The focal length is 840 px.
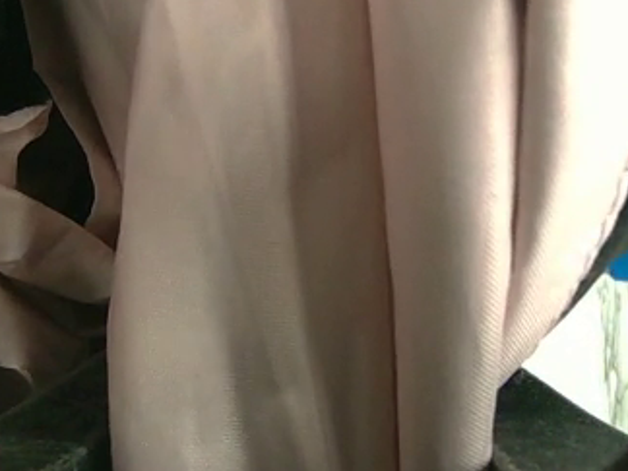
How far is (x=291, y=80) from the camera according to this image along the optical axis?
70mm

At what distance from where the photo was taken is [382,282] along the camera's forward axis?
0.243ft

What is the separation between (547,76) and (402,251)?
0.018 m

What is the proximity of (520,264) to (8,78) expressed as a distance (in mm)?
81

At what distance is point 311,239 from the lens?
0.073 meters

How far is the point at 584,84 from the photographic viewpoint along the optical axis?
2.54 inches

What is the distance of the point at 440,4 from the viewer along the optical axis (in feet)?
0.208

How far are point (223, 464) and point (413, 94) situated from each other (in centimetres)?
3.6

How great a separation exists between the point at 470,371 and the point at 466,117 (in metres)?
0.020

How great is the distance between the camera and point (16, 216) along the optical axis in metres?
0.122

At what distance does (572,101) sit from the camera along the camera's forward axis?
65 millimetres

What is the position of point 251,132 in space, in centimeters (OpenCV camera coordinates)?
(-0.5, -0.9, 7.1)

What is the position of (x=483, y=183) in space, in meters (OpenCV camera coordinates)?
(0.013, -0.004, 0.066)

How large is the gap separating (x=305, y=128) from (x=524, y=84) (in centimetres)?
1.9

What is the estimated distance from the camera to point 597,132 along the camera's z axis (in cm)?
6.6

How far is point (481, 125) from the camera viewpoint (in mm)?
65

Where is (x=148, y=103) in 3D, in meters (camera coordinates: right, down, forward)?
(-0.014, -0.012, 0.073)
